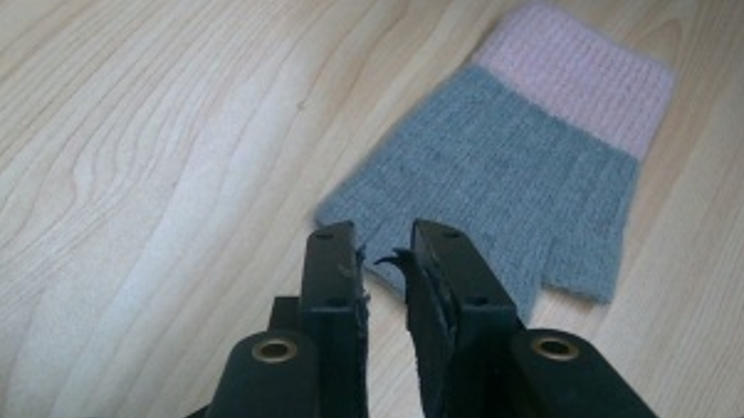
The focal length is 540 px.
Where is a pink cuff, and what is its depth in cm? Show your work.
Location: (599, 85)
Edge pixels: (497, 30), (661, 118)
Size in the image = √((661 - 497)² + (118 - 30)²) = 186 px
Physical size ≈ 8.7 cm
Distance from the camera = focal length × physical size / size in the image = 540 × 8.7 / 186 = 25.3 cm
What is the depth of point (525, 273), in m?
0.211
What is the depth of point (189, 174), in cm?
20.9
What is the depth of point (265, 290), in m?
0.199
